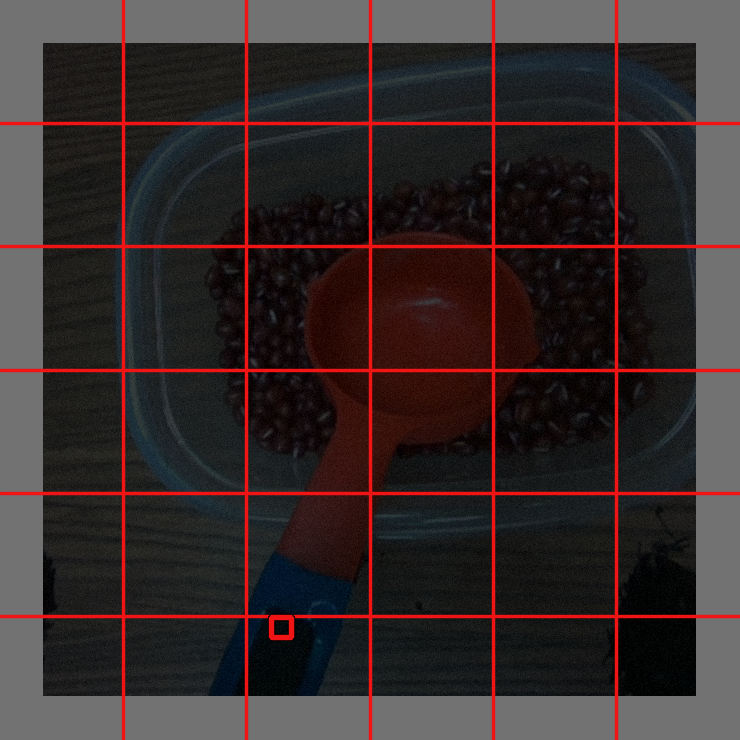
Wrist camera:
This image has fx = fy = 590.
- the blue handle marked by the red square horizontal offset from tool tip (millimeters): left 14
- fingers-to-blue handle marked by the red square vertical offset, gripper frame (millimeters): down 36
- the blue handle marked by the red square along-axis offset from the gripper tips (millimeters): 23
